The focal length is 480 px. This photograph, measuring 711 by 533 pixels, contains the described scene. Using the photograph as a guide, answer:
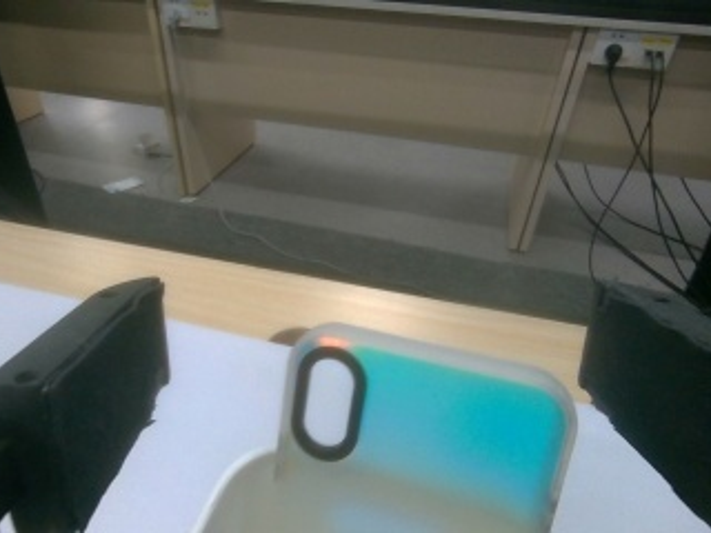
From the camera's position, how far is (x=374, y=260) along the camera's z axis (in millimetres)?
1530

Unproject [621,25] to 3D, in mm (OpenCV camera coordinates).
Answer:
(598, -545, 1119)

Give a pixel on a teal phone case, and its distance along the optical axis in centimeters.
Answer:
(436, 440), 12.9 centimeters

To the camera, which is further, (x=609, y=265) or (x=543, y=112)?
(x=609, y=265)

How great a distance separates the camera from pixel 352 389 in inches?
5.07

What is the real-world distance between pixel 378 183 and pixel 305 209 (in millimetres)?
372

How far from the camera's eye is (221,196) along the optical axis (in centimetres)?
178.9

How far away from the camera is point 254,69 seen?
146.5cm

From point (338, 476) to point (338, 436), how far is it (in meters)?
0.013

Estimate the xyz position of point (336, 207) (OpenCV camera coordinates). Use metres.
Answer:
(-0.072, -0.216, 1.784)

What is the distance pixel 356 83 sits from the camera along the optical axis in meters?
1.430

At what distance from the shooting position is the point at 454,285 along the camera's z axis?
57.61 inches

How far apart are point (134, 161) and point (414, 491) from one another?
2.140 m

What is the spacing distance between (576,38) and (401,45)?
44.0 centimetres

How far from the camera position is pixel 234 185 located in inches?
73.58

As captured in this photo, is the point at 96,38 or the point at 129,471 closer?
the point at 129,471

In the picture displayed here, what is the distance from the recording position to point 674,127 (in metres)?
1.288
